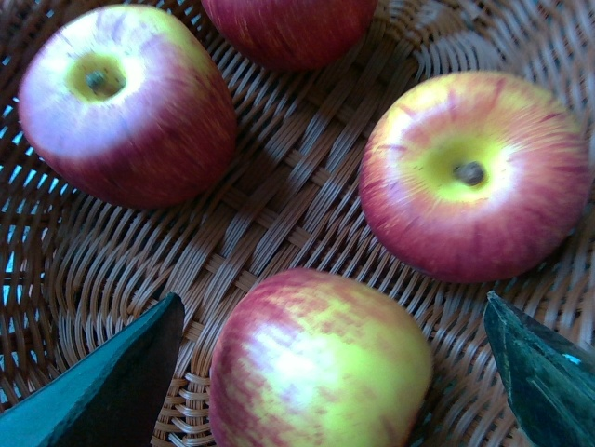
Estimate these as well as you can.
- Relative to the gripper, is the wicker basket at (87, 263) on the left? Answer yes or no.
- Yes
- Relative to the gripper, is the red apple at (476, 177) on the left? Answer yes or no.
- No
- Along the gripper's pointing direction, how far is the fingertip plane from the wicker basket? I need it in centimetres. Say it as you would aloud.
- Six centimetres
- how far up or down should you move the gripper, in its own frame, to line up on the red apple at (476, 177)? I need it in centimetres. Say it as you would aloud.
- Up: three centimetres
